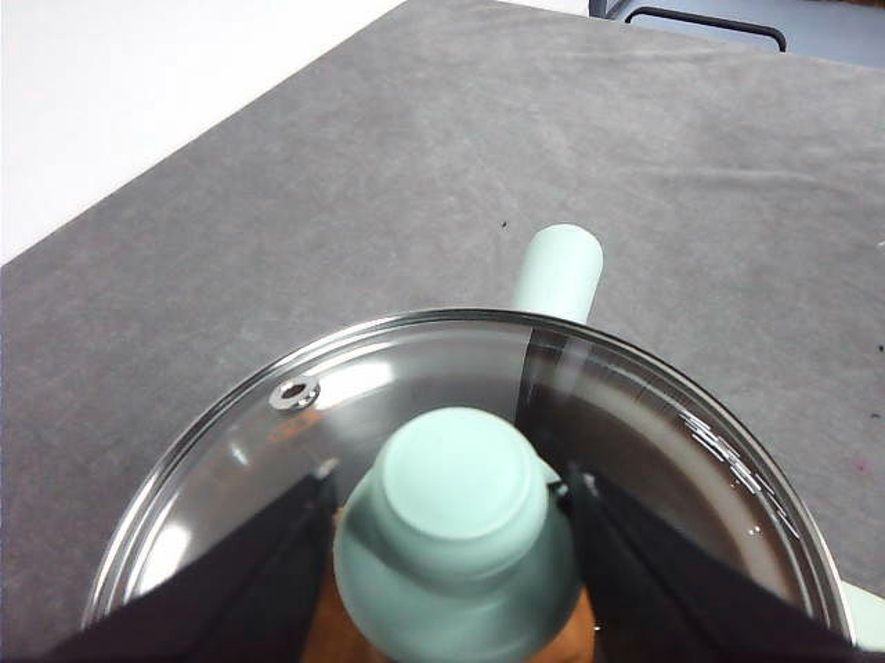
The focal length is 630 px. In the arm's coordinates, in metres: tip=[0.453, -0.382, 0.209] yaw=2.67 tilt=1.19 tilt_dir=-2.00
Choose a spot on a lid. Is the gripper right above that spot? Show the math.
Lid: at (595, 401)
Where the gripper would land: (458, 482)
Gap right in the image ≈ 0.035 m
Gap up in the image ≈ 0.041 m
Image right, in the arm's axes = (cos(yaw), sin(yaw)) = (cos(2.67), sin(2.67)) = (-0.891, 0.454)
Image up, in the arm's axes = (-sin(yaw), cos(yaw)) = (-0.454, -0.891)
Move = gap right · image right + gap up · image up = 0.035 · (-0.891, 0.454) + 0.041 · (-0.454, -0.891) = (-0.050, -0.021) m
New position = tip + move = (0.453, -0.382) + (-0.050, -0.021) = (0.403, -0.403) m
Length of the move = √((-0.050)² + (-0.021)²) = 0.054 m
Lined up (within 0.02 m)? 0.054 ≥ 0.02, so no
